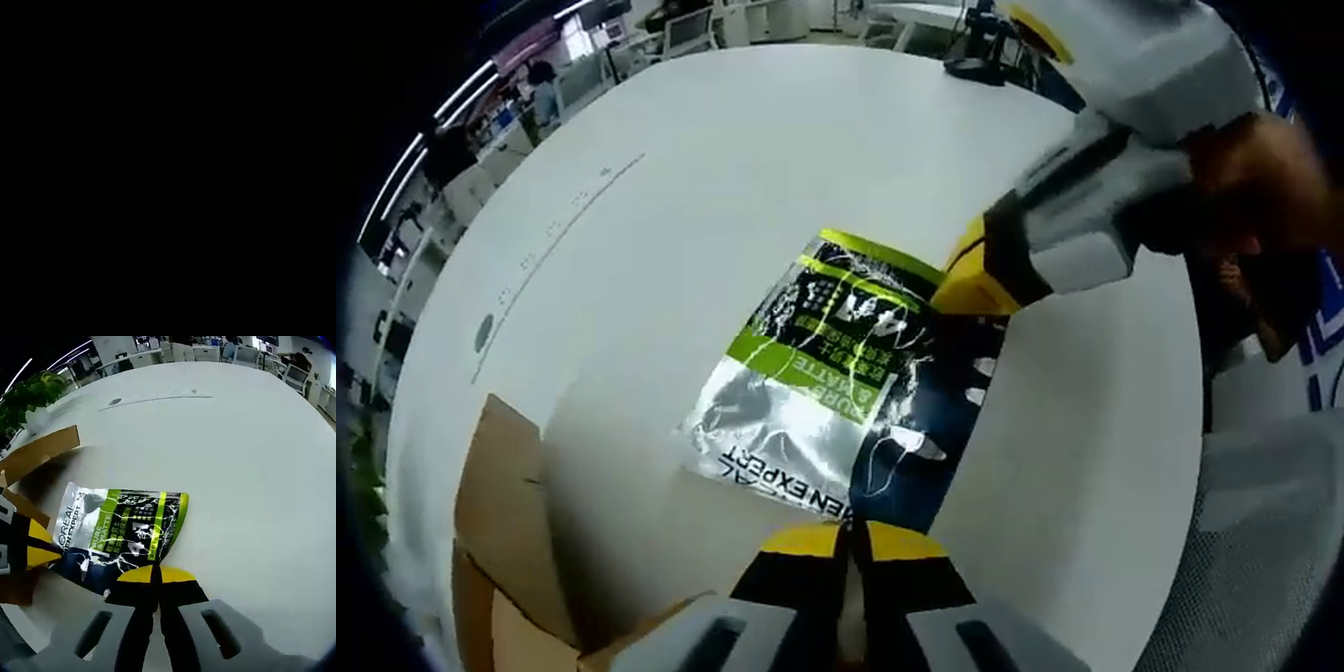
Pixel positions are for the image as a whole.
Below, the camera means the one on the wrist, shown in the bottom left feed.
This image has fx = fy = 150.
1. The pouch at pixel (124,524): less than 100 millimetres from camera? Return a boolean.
False
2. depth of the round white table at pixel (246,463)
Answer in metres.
0.162 metres.
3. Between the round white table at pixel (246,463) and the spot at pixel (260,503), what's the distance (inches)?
2.2 inches.
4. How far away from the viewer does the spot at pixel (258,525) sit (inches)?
5.0 inches.
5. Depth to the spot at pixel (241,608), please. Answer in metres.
0.096 metres.
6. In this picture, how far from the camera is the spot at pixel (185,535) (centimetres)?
13.6 centimetres.
